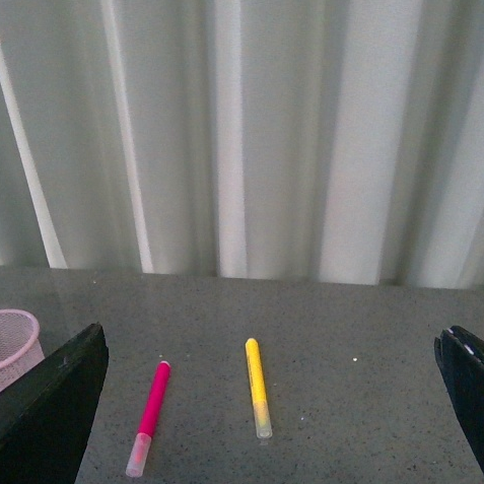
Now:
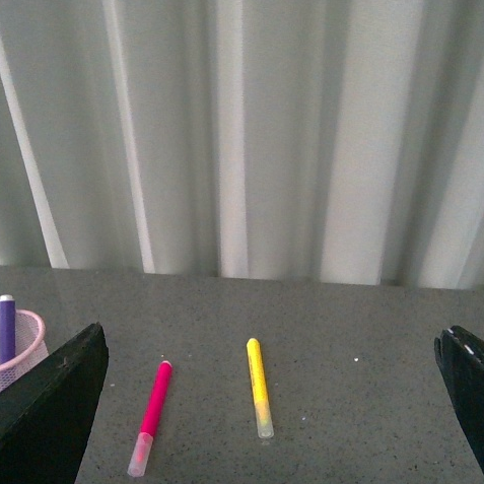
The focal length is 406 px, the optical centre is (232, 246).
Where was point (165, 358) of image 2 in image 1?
[164, 358]
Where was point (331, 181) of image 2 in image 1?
[329, 180]
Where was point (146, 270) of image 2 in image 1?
[145, 270]
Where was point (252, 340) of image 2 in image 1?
[250, 340]
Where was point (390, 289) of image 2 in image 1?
[388, 289]
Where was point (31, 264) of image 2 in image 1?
[30, 264]
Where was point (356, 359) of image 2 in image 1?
[355, 359]
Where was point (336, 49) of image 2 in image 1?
[334, 48]
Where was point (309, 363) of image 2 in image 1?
[308, 363]
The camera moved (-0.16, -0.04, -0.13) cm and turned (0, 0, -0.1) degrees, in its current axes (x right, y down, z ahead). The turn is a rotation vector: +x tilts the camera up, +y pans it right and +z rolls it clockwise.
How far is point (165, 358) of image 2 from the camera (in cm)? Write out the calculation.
Match in image 1: (164, 358)
Lens distortion: small
With the camera's turn undone = (164, 358) rotated by (0, 0, 0.1) degrees = (164, 358)
Disparity in x = 164 - 165 = -1 px, too small to triangulate
Depth by eye ~ 50.0 cm
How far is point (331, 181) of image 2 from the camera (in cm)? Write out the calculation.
Match in image 1: (329, 180)
Lens distortion: small
With the camera's turn undone = (329, 180) rotated by (0, 0, 0.1) degrees = (329, 180)
Disparity in x = 329 - 331 = -2 px, too small to triangulate
Depth by eye ~ 57.5 cm
